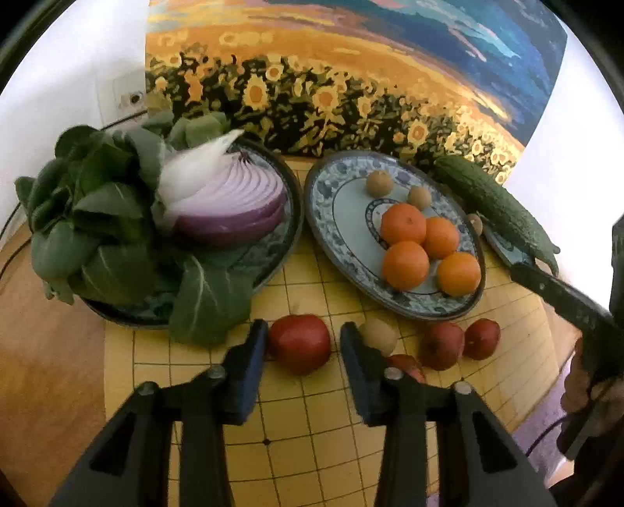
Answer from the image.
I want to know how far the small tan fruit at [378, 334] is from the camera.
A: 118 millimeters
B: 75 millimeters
A
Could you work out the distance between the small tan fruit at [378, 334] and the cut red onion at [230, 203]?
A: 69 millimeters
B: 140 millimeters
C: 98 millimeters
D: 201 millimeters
C
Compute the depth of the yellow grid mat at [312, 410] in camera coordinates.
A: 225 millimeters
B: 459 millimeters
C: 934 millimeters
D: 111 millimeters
D
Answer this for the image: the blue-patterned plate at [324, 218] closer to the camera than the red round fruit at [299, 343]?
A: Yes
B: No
B
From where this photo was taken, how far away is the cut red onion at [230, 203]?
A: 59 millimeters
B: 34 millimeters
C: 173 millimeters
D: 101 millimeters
D
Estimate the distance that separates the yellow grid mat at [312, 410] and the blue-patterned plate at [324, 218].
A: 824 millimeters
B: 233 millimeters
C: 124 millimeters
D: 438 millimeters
C
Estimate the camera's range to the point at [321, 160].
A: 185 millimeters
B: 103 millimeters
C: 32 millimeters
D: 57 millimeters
A
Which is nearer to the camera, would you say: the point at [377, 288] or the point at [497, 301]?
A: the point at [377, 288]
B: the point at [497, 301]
A
